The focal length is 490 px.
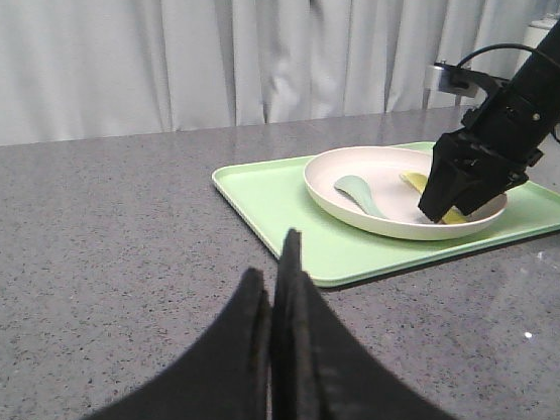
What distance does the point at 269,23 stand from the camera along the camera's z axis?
2.612ft

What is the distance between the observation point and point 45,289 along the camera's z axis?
40.5 cm

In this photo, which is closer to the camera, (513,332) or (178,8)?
(513,332)

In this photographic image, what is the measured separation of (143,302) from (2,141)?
44.7cm

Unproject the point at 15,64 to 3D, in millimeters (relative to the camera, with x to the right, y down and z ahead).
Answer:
(-353, -195, 661)

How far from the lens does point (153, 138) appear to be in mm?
750

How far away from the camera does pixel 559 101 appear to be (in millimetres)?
423

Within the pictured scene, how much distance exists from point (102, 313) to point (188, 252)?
10.3 centimetres

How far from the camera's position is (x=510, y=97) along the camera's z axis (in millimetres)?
440

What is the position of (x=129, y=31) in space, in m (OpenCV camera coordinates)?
(-0.214, -0.254, 0.701)

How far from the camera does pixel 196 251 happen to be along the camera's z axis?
46.5cm

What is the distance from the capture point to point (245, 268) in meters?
0.444

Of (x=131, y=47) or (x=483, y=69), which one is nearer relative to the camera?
(x=131, y=47)

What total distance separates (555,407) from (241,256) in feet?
0.869

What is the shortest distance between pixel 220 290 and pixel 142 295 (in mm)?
62

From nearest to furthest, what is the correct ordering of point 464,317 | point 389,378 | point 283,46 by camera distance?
point 389,378
point 464,317
point 283,46

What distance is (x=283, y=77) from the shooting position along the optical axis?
0.837 m

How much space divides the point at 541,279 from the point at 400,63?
591 mm

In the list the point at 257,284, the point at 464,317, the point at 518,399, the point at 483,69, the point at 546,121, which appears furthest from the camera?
the point at 483,69

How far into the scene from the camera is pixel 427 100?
1.002m

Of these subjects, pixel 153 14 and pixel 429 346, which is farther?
pixel 153 14

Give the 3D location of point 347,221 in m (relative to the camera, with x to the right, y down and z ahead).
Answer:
(0.068, 0.012, 0.495)

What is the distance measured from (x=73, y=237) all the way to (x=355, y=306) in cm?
27.5
